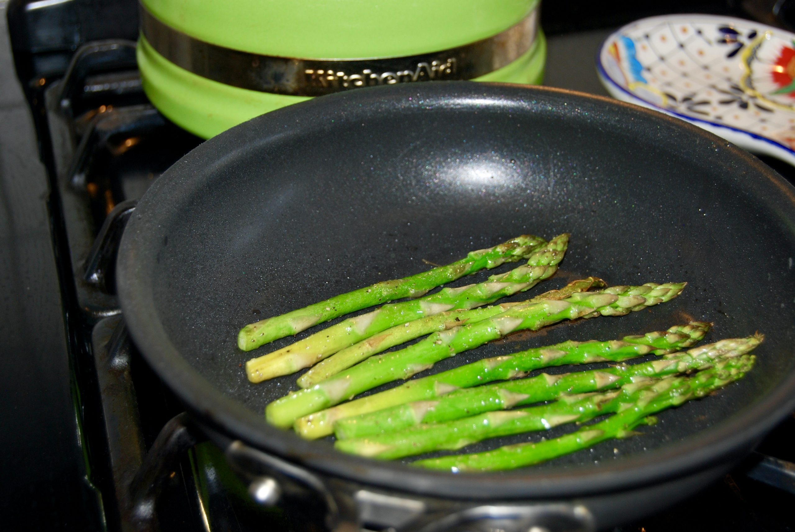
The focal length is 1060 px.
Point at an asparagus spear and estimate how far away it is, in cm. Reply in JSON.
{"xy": [550, 387], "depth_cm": 43.5}
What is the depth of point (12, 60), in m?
0.67
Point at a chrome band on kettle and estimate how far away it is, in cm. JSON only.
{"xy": [336, 67], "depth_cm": 50.5}
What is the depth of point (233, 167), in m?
0.47
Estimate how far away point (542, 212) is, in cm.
51.9
